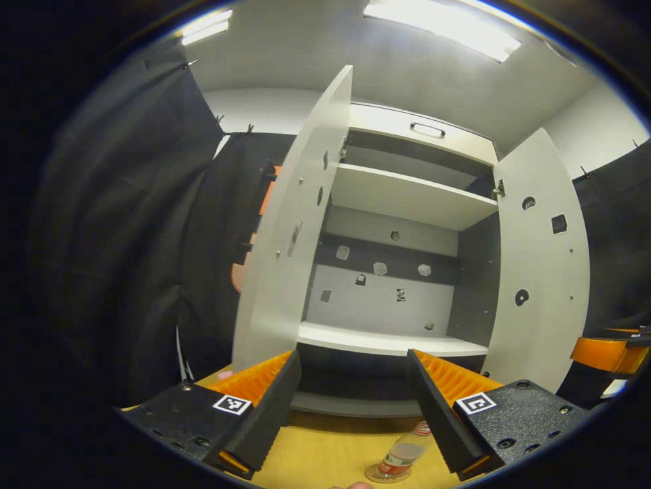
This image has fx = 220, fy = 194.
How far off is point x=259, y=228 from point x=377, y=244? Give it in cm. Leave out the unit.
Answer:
55.7
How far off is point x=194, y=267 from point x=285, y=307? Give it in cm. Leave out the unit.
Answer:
80.8
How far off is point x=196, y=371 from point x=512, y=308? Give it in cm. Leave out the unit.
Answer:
135.8
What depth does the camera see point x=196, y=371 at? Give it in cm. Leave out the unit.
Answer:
81.2
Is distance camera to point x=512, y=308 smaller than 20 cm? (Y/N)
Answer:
N.
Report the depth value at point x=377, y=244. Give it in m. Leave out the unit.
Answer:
0.704
